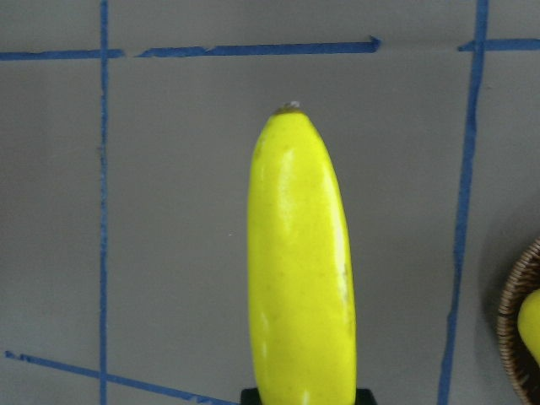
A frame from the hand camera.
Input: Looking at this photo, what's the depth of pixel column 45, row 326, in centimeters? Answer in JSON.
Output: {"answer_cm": 51.4}
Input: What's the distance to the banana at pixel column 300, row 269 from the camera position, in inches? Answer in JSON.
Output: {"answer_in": 5.2}
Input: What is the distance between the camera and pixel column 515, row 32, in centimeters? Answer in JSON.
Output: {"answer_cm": 34.5}
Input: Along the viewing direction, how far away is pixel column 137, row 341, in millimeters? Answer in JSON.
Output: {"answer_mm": 479}
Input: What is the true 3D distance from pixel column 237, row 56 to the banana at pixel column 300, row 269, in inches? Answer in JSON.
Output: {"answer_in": 13.2}
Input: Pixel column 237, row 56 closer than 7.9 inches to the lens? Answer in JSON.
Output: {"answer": false}
